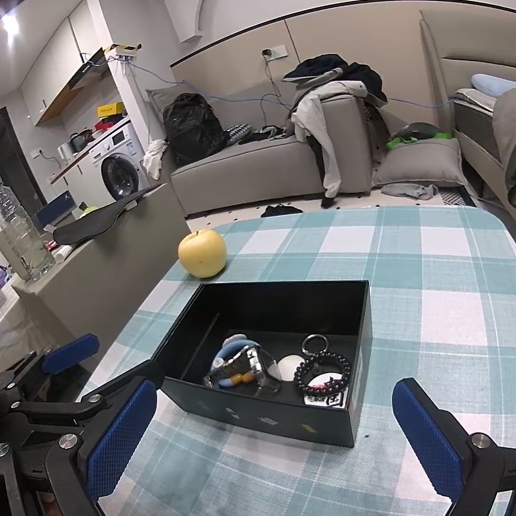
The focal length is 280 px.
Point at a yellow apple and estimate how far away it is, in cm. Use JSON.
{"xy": [202, 253], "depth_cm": 39.9}
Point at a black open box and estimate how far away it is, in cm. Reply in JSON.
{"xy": [268, 419], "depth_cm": 19.5}
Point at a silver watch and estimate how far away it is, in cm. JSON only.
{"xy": [253, 369], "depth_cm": 22.9}
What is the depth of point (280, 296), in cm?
26.8
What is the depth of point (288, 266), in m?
0.402
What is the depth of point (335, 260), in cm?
38.3
